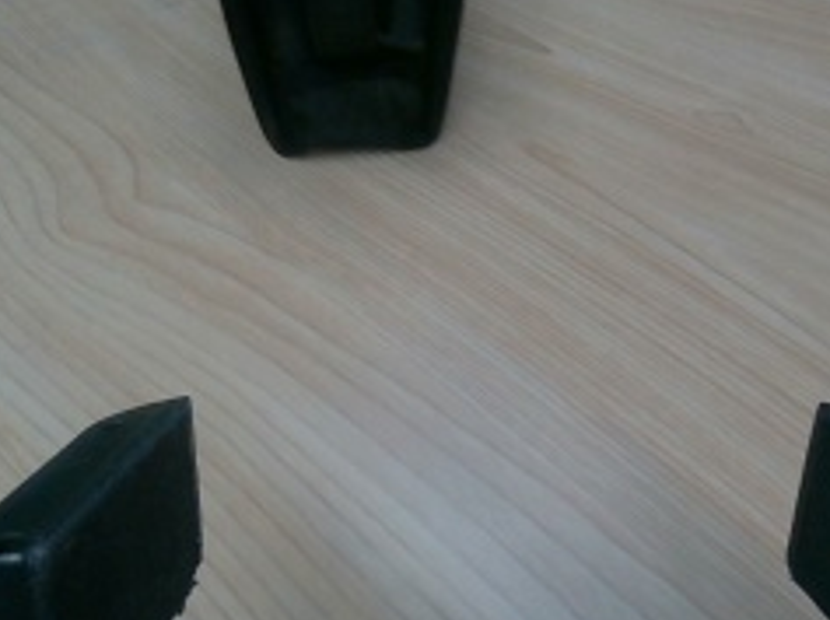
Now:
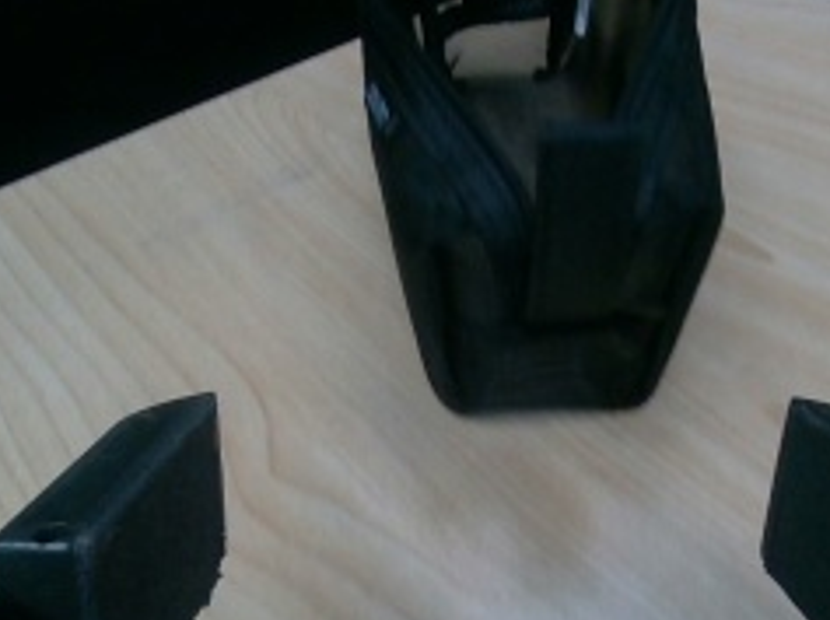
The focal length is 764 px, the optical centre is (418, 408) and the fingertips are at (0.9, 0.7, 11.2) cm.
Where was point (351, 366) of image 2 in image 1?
[204, 129]
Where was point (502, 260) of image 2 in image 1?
out of view
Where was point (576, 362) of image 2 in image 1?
[368, 102]
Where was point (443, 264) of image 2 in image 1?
[250, 3]
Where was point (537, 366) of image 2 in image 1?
[339, 106]
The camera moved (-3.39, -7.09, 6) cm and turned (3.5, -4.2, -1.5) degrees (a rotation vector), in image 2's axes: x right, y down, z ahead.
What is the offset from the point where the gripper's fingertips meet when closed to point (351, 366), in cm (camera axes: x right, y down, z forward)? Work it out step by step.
Same point in image 1: (204, 129)
Lens distortion: small
Without the rotation = (204, 129) rotated by (-3.5, 4.2, 1.5) degrees = (273, 180)
Shift in y = 180 − 366 = -186 px
Pixels from centre = 180 − 408 = -228 px
Depth = (focal length × move down − pixels from centre × move ahead) / shift = (764 × (-7.09) − (-228) × 6) / (-186) = (-5416.76 − (-1368)) / (-186) = -4048.76 / (-186) = 21.8 cm
Right of the camera = (x − centre x) × depth / focal length = (351 − 418) × 21.8 / 764 = -1.9 cm
Down from the camera = (y − centre y) × depth / focal length = (366 − 408) × 21.8 / 764 = -1.2 cm
Offset = (right, down, depth) − fingertips = (-1.9, -1.2, 21.8) − (0.9, 0.7, 11.2) = (-2.8, -1.9, 10.6) cm
Is that point where the fingertips would close? no
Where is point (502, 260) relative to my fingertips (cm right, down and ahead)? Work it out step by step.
Same point in image 1: out of view, so can't triangulate
Depth by eye ≈ 16.0 cm
Right of the camera = (x − centre x) × depth / focal length = (502 − 418) × 16.0 / 764 = 1.8 cm
Down from the camera = (y − centre y) × depth / focal length = (260 − 408) × 16.0 / 764 = -3.1 cm
Offset = (right, down, depth) − fingertips = (1.8, -3.1, 16.0) − (0.9, 0.7, 11.2) = (0.9, -3.8, 4.8) cm
Is that point where the fingertips would close? no
